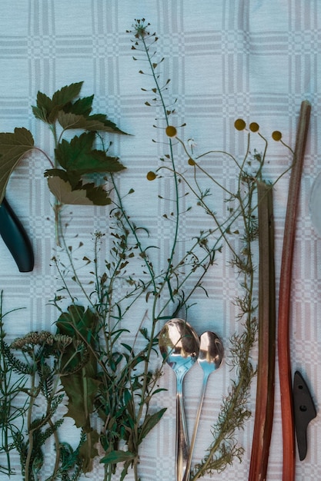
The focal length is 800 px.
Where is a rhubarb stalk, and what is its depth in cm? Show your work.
Pixel: (287, 297)
Edges: (284, 479), (305, 101)
Size in the image = √((305 - 284)² + (479 - 101)²) = 379 px
Real size ≈ 41.0 cm
Depth = focal length × real size / size in the image = 800 × 41.0 / 379 = 86.5 cm
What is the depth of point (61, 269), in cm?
90.6
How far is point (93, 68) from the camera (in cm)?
90.0
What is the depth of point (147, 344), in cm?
89.1
